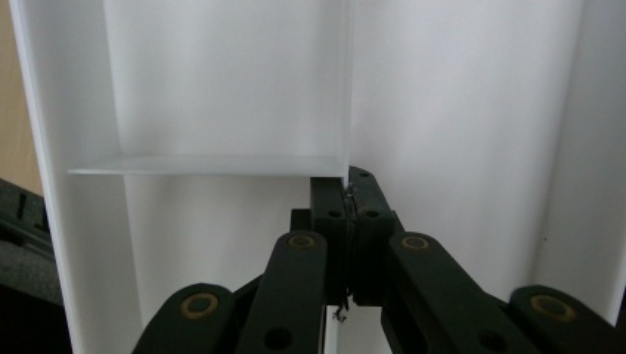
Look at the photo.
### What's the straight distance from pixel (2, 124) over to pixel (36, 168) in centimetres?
5 centimetres

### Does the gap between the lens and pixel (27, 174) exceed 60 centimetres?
No

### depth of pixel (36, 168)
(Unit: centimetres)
30 centimetres

